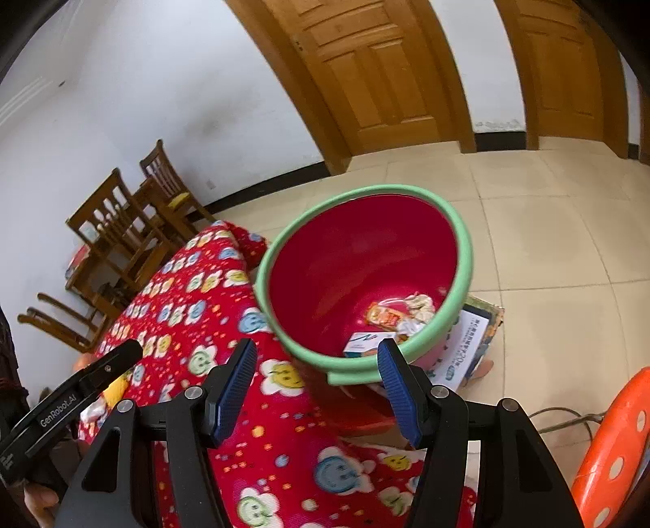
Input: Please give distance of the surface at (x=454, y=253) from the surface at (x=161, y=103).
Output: 7.5 ft.
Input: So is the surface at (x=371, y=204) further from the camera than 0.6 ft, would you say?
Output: Yes.
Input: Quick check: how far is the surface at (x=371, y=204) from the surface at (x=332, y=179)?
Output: 4.6 ft.
